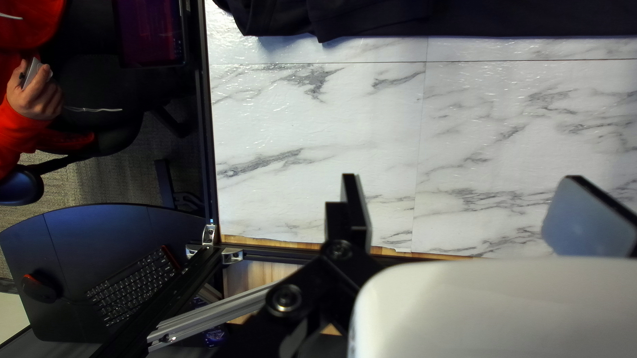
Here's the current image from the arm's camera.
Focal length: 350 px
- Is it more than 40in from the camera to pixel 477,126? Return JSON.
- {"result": false}
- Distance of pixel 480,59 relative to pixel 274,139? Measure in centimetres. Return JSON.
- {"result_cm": 29.8}
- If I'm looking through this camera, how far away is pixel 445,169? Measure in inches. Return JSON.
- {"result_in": 19.6}
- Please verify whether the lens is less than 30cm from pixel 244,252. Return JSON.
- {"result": false}
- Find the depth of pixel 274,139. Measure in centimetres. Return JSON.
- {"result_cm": 52.2}
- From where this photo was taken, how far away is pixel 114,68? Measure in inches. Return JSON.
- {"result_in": 35.0}
